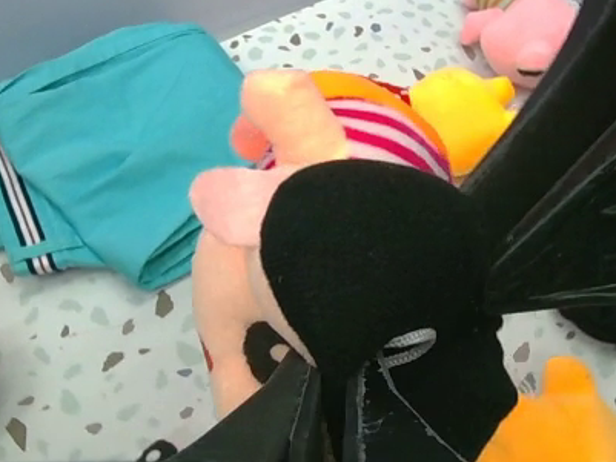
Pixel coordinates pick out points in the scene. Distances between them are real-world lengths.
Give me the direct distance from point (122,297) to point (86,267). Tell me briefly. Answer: Around 1.7 in.
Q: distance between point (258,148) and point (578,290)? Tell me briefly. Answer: It comes to 4.6 in.
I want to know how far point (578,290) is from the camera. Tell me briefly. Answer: Approximately 5.6 in.
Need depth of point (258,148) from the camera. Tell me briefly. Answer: It's about 8.4 in away.
